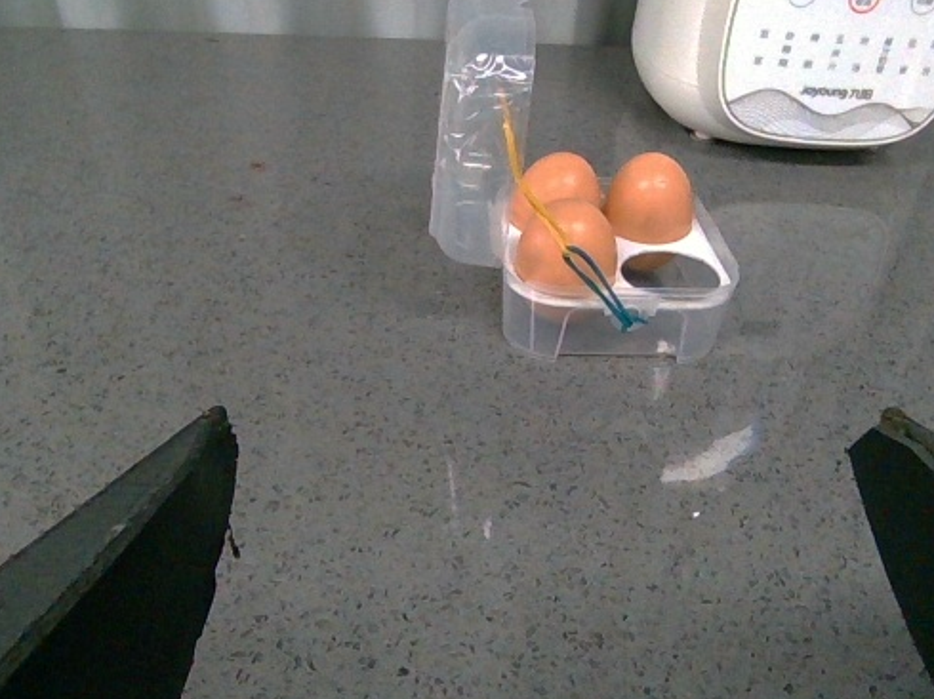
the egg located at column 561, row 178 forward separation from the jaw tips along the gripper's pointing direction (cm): 23.8
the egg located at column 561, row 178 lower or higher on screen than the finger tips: higher
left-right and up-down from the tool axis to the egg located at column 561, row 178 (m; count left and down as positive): -0.029, 0.062
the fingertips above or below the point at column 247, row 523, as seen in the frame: above
